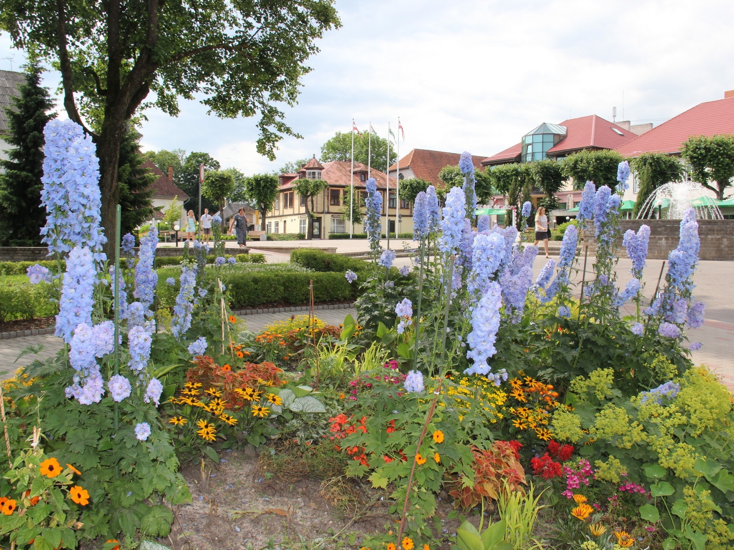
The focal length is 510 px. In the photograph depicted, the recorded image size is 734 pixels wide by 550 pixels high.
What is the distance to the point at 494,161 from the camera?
182ft

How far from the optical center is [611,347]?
3.50 m

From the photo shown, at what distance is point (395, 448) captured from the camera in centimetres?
268

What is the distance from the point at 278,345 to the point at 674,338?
3178mm

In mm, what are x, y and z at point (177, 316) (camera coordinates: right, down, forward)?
(-1446, 316, 3910)

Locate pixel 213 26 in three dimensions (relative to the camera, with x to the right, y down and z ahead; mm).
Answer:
(-3912, -6321, 13042)

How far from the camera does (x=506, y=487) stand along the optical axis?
2506 millimetres

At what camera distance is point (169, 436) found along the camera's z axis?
240 centimetres

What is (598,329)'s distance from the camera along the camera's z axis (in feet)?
12.0

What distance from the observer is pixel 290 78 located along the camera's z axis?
1384 cm

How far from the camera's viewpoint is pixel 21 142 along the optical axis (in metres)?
20.1

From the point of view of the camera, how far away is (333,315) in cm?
923

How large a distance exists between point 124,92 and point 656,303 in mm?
11827

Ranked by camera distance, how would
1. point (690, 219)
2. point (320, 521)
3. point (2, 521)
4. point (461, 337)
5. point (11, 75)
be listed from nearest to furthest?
point (2, 521)
point (320, 521)
point (461, 337)
point (690, 219)
point (11, 75)

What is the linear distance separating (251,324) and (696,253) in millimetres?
6160

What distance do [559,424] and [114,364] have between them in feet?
7.72

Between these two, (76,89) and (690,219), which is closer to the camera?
(690,219)

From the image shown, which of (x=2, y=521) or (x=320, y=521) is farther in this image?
(x=320, y=521)

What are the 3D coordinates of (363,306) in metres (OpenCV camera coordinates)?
(-0.03, 0.32, 5.25)

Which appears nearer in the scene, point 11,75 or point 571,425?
point 571,425

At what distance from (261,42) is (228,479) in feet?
41.5

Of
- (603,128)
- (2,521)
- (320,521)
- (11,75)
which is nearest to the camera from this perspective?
(2,521)

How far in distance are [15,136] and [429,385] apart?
75.8 feet
